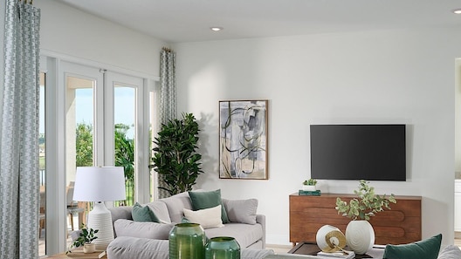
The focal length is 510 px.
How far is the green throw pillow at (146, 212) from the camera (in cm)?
424.6
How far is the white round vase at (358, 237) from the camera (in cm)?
408.6
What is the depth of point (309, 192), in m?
6.574
